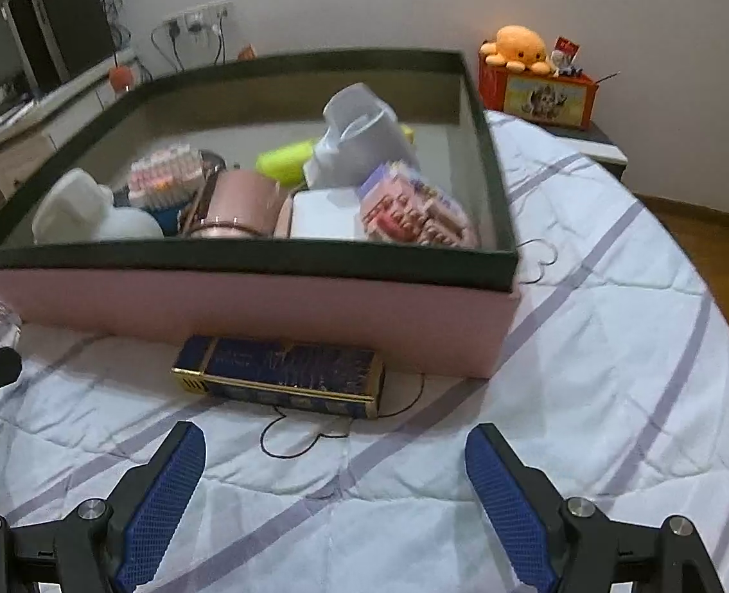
**Question:** Need depth of the surface at (319, 380) from the camera. Report lengths in centimeters. Just the number.
**Answer:** 12.9

**Question:** How far from the camera would you say the surface at (374, 6) is (centimeters)? Just the number.
**Answer:** 93.6

**Question:** Is the surface at (180, 150) farther from the camera than the surface at (67, 410)? True or false?
**Answer:** True

**Question:** I'd like to know which is nearer the camera: the surface at (555, 216) or the surface at (212, 259).
**Answer:** surface at (212, 259)

**Question:** From the camera, how far is the surface at (552, 590) (centimeters)? Just the number.
**Answer:** 5.4

